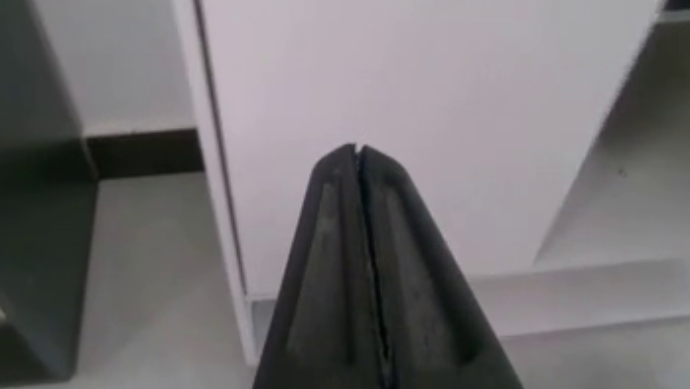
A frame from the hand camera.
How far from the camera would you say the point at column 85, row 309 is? 71 cm
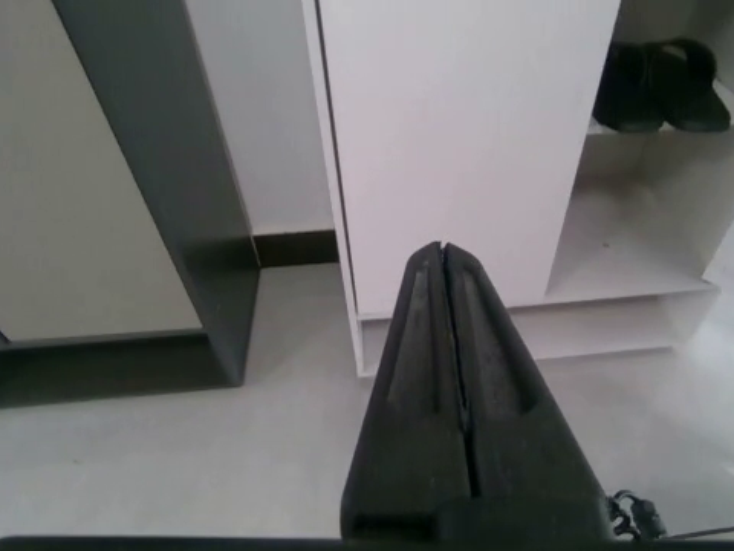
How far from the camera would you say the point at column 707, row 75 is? 59 cm
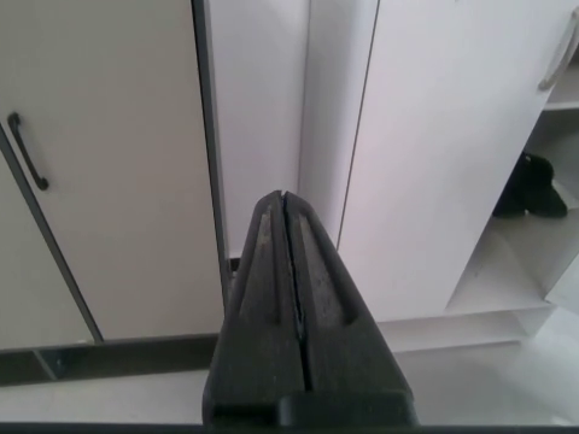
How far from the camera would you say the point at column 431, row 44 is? 51 cm
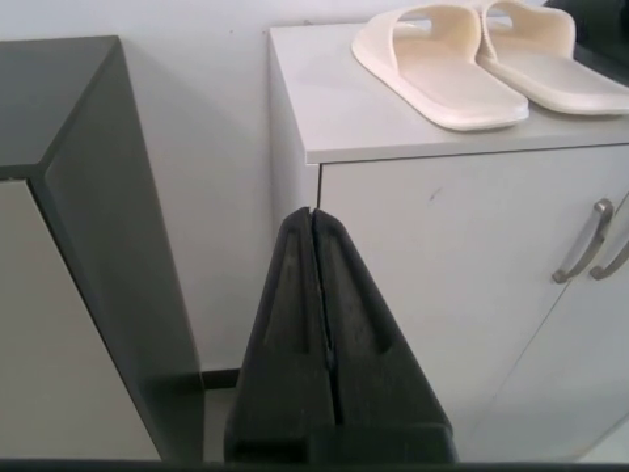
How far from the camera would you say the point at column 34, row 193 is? 37 cm
